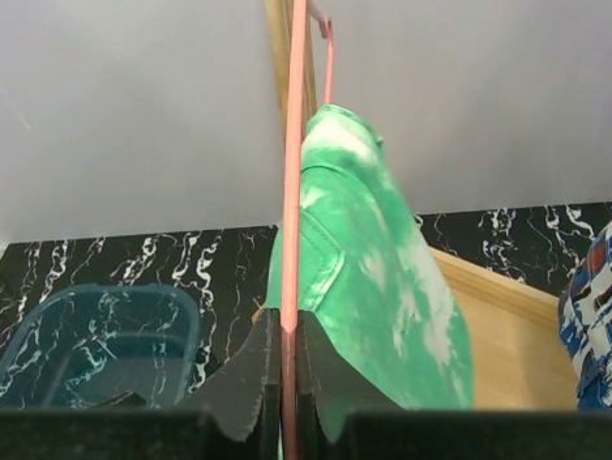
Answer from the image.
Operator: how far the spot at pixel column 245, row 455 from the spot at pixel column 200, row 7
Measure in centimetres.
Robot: They're about 65 centimetres apart.
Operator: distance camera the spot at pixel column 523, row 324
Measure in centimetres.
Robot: About 69 centimetres from the camera.
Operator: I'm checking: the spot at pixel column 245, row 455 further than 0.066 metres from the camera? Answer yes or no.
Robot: No.
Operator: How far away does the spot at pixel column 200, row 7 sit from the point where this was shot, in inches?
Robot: Around 24 inches.
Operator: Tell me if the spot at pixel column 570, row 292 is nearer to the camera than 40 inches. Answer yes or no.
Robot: Yes.
